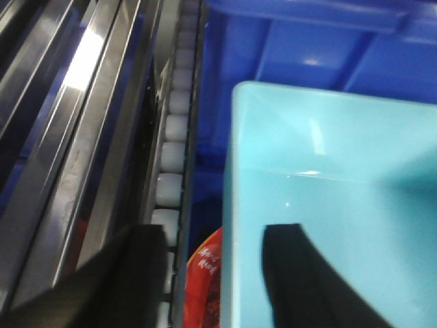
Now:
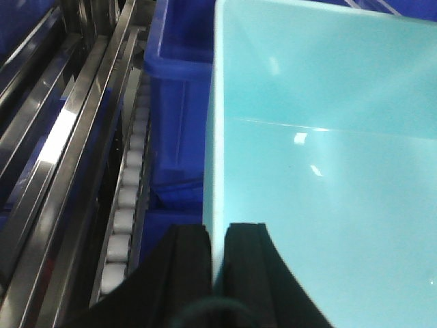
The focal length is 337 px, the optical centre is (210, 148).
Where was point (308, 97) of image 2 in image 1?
out of view
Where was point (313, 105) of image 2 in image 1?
out of view
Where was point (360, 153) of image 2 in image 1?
out of view
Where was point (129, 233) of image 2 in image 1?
[176, 208]
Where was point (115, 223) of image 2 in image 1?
[157, 193]
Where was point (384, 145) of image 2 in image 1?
out of view
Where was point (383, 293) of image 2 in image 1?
out of view
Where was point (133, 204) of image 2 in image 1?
[180, 167]
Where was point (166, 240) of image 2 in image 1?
on the gripper
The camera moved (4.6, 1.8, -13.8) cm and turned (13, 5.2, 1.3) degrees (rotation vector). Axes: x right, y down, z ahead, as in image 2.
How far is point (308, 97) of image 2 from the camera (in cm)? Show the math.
In image 1: out of view, so can't triangulate
Depth: about 23.9 cm
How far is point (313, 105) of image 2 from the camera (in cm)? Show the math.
In image 1: out of view, so can't triangulate
Depth: about 24.2 cm
